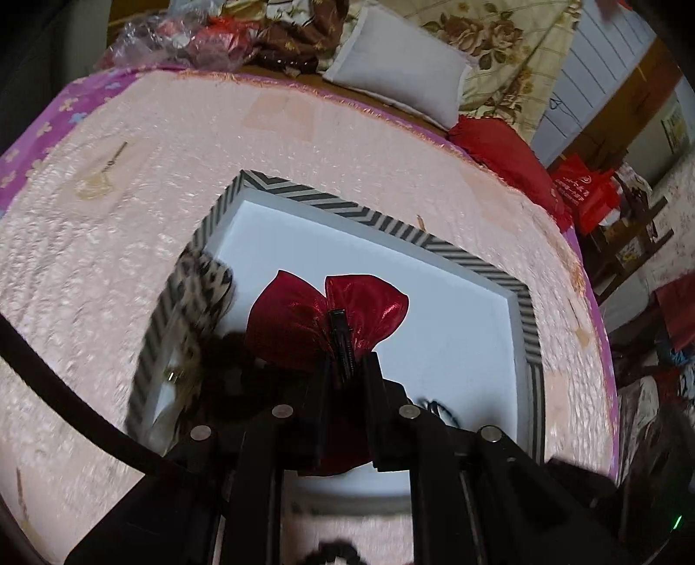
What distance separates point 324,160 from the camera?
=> about 29.5 centimeters
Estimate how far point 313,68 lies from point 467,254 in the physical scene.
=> about 65.5 centimeters
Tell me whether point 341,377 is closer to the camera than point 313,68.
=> yes
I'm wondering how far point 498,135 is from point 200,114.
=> about 69.3 centimeters
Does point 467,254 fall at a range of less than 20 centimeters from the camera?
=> no
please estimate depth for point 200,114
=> about 26.6 centimeters
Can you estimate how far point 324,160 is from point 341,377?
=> about 27.0 centimeters
